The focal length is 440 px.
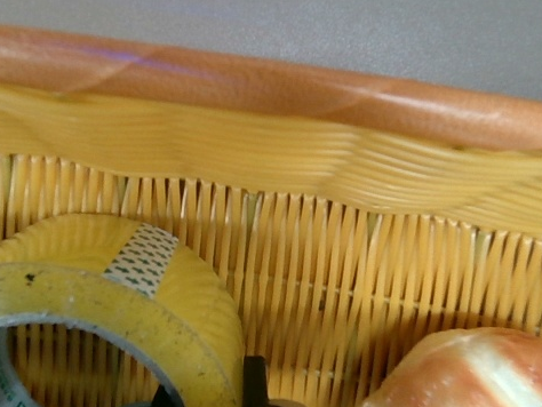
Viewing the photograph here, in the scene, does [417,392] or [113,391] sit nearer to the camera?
[417,392]

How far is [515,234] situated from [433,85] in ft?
0.31

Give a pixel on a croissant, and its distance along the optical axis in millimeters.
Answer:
(483, 388), 144 millimeters

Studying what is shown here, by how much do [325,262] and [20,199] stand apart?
0.374 feet

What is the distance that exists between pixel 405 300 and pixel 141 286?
0.11 m

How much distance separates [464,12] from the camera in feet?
0.50

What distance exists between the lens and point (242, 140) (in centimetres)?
11.1

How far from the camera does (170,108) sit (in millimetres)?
97

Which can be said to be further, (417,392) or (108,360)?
(108,360)

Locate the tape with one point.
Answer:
(62, 310)

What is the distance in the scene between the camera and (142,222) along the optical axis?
0.15 metres

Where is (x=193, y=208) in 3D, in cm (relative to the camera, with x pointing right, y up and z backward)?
(-2.8, -0.2, -15.8)

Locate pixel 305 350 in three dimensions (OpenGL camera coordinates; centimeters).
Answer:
(1.4, -5.8, -17.4)

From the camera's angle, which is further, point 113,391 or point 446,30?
point 113,391

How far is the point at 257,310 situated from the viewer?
0.553 feet

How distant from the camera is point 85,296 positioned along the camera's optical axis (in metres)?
0.10

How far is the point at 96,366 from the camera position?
0.17 meters

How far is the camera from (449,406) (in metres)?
0.14

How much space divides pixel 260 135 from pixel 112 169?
67mm
